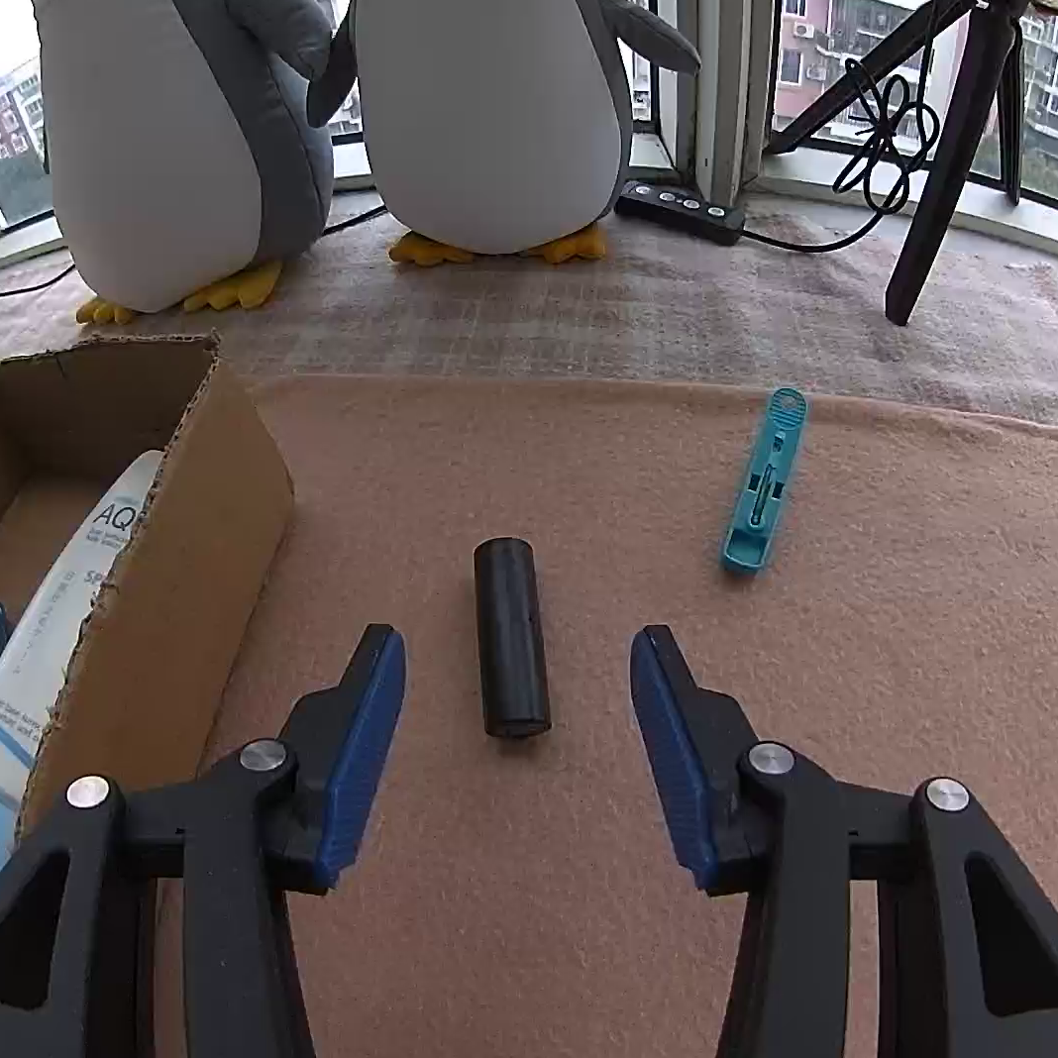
> Looking at the black cylinder near (x=510, y=652), how wide is it? (Unit: millimeters)
17 millimetres
> ok so the black cylinder near (x=510, y=652) and the power strip near (x=679, y=201), which one is further away from the camera in this shot
the power strip
> How far is the black tripod near (x=959, y=92) from me, looking through this camera? (Unit: millimeters)
170 millimetres
